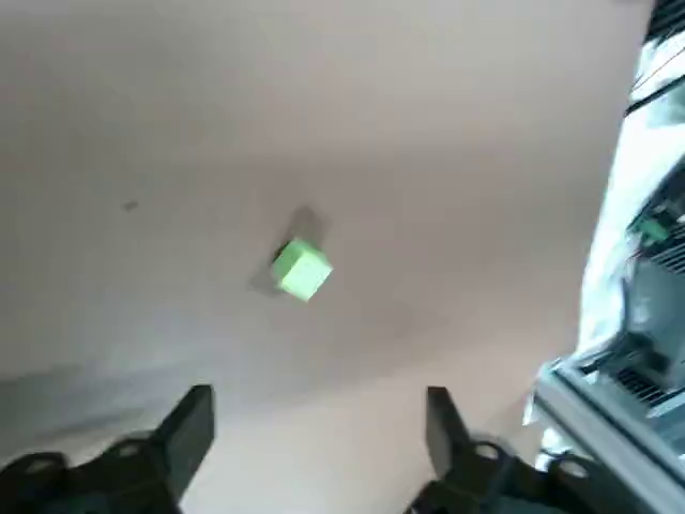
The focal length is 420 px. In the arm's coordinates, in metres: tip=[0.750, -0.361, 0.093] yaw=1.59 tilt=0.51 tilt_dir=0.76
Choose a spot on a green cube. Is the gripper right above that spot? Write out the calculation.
Green cube: at (301, 269)
Going straight down, the gripper lands at: (276, 285)
Error right in the image ≈ 0.010 m
Error up in the image ≈ 0.018 m
Image right, in the arm's axes = (cos(yaw), sin(yaw)) = (cos(1.59), sin(1.59)) = (-0.019, 1.000)
Image up, in the arm's axes = (-sin(yaw), cos(yaw)) = (-1.000, -0.019)
Move = error right × image right + error up × image up = 0.010 × (-0.019, 1.000) + 0.018 × (-1.000, -0.019) = (-0.018, 0.010) m
Target = tip + move = (0.750, -0.361) + (-0.018, 0.010) = (0.732, -0.351) m
Distance to move = √((-0.018)² + 0.010²) = 0.021 m
Lined up (within 0.02 m)? 0.021 ≥ 0.02, so no
